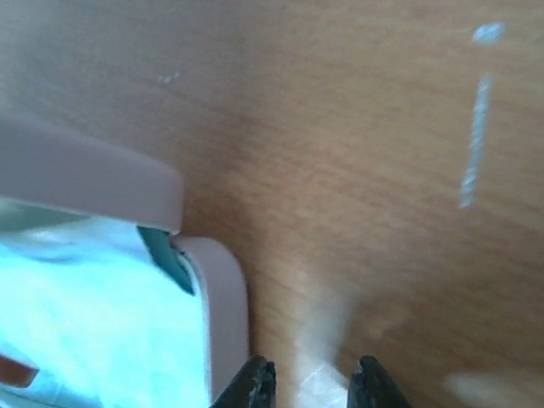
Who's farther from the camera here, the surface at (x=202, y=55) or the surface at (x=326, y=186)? That would be the surface at (x=202, y=55).
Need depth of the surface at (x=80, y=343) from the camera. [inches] I'd estimate 5.5 inches.
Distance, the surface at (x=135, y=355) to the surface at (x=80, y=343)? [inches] That's roughly 0.9 inches.
